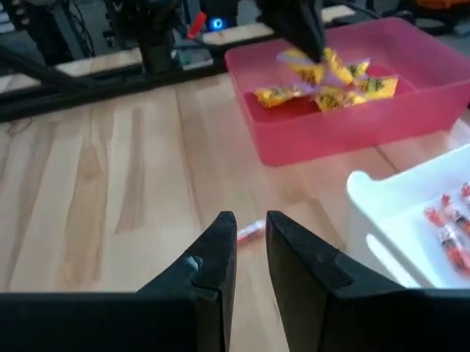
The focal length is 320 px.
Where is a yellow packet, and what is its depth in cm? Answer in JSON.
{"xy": [378, 87], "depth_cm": 41.8}
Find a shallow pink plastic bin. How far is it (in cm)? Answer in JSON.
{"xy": [300, 133], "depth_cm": 32.6}
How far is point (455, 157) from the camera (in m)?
0.27
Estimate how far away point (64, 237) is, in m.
0.33
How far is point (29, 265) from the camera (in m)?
0.31
